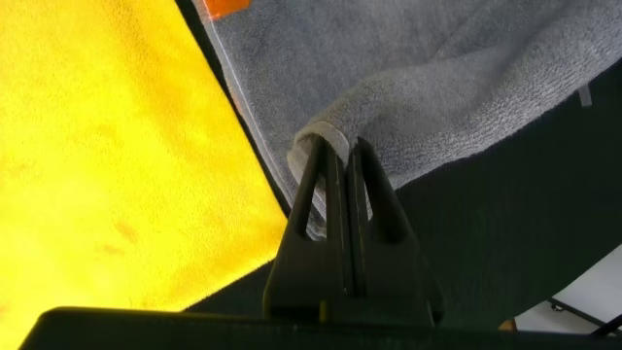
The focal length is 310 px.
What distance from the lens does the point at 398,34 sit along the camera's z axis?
0.778 ft

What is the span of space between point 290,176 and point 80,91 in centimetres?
13.3

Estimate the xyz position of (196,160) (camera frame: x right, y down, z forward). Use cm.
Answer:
(-6.9, -0.8, 19.9)

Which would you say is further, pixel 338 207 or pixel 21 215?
pixel 21 215

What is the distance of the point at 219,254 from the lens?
0.208 m

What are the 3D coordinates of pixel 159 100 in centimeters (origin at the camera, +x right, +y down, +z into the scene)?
(-8.8, -4.4, 19.0)

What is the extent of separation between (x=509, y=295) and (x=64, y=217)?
36.2cm

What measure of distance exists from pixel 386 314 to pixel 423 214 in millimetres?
203

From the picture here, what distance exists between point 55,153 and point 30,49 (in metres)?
0.057

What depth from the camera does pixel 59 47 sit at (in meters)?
0.173

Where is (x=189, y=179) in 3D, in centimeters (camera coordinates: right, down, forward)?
(-7.3, 0.4, 19.9)

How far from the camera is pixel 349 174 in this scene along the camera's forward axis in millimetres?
112

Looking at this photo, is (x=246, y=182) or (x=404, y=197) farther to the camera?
(x=404, y=197)

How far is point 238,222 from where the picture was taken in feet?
0.688

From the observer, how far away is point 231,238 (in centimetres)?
20.9

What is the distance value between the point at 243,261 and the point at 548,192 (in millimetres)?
287

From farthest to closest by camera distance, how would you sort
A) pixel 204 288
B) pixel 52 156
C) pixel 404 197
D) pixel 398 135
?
pixel 404 197, pixel 204 288, pixel 52 156, pixel 398 135

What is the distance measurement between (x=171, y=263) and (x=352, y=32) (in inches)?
7.88

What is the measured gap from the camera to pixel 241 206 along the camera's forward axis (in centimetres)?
20.9

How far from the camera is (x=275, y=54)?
21.0cm

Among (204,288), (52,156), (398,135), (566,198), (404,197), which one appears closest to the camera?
(398,135)

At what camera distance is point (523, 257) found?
29.2cm

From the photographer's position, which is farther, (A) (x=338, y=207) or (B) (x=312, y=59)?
(B) (x=312, y=59)
